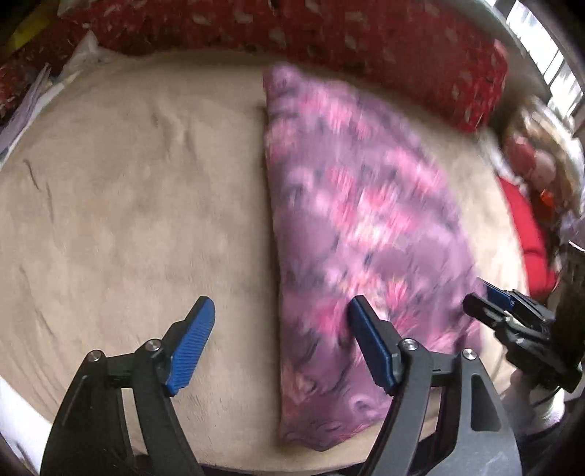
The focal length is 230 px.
1. How far is the spot at pixel x=359, y=367 located from the beige plush bed cover seen at x=128, y=205? Give it in cm.
Best guess: 20.7 centimetres.
2. is the beige plush bed cover seen at x=128, y=205 closer than 9 centimetres to the camera
no
3. Tell me how far into the scene the spot at pixel x=345, y=364 sits, measured from the camera. Give it in cm.
I'd estimate 10.3 centimetres.
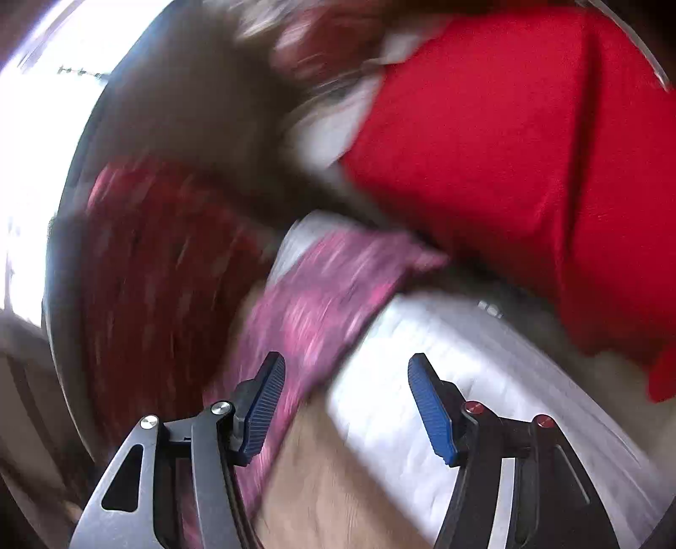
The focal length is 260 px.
4. How far is the spot at pixel x=388, y=128 located from the spot at pixel x=500, y=88? Give it in cm.
Best guess: 12.9 centimetres.
5. is the spot at pixel x=500, y=88 closer than 31 centimetres to the camera
yes
6. Tell me how far into the scene the spot at pixel x=388, y=128 sits, measured from the camera. Give it in cm.
I'd estimate 23.3 centimetres.
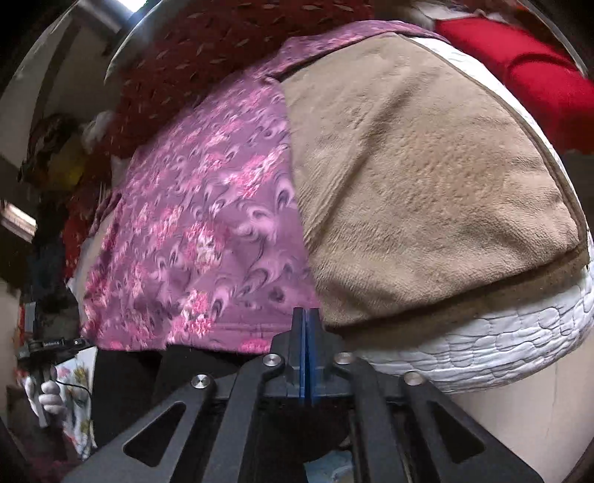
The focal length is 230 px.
7. How far is the spot at pixel x=333, y=80 located from the beige blanket seen at x=427, y=186? Give it in cm.
Best guess: 18.6 centimetres.
8. is the beige blanket seen at x=427, y=186 closer than 28 centimetres to the camera
yes
9. Tell me how far into the scene the spot at pixel x=416, y=151 sits, measured from the camera. Give it in cm.
I'd estimate 14.1 centimetres.
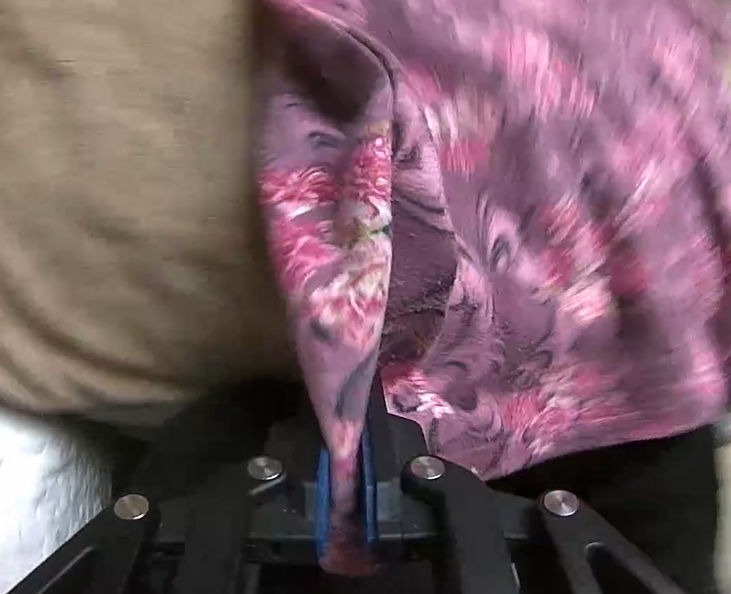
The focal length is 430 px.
10. How far is the spot at pixel x=44, y=39 located from the tan blanket seen at x=13, y=128? Give it in cm.
Best guess: 4.6 centimetres.
11. is the tan blanket seen at x=13, y=128 closer than 30 centimetres to the camera
yes
12. Tell me how far into the scene the spot at pixel x=176, y=308 sits, measured from the camera. Give it in cm.
I'd estimate 16.4 centimetres.
